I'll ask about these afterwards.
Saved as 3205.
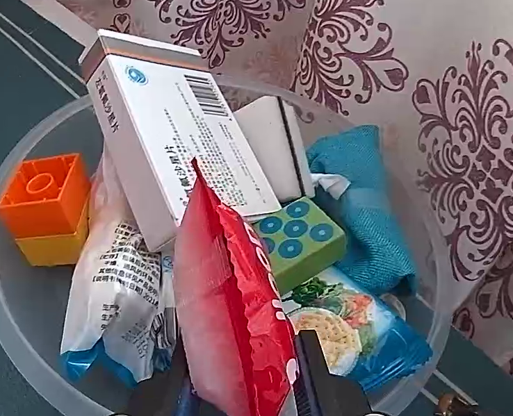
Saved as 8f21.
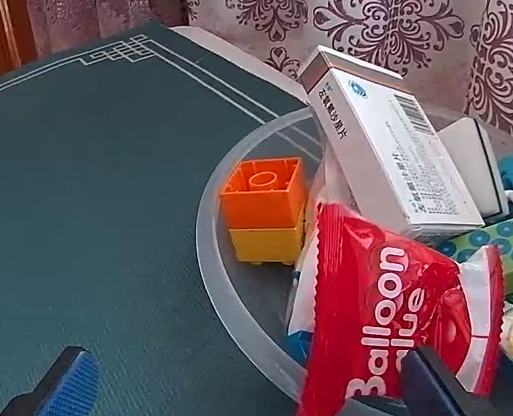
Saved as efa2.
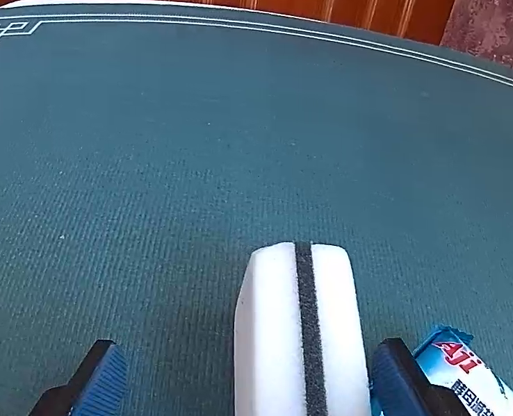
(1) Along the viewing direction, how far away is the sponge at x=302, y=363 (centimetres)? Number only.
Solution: 9.6
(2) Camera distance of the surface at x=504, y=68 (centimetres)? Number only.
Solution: 37.4
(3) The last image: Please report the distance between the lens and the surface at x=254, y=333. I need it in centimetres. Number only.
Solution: 10.1
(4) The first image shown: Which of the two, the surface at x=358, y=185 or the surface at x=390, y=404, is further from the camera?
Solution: surface at x=358, y=185
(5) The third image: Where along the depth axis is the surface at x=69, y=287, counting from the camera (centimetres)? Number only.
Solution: 14.9
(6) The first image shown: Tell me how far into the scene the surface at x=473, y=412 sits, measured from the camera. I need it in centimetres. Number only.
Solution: 8.7
